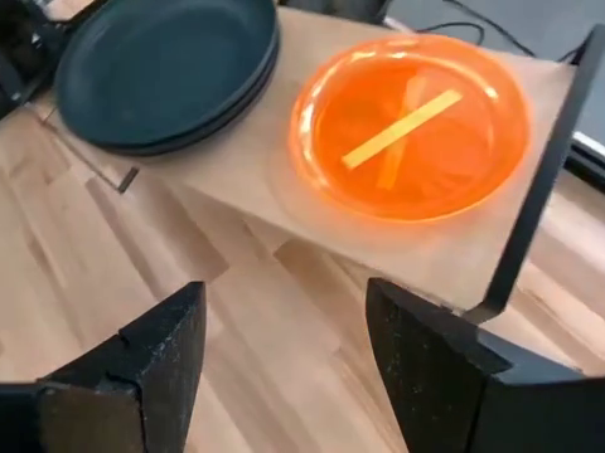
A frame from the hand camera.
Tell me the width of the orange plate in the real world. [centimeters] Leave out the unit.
15.9
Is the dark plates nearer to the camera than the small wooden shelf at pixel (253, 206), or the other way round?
small wooden shelf
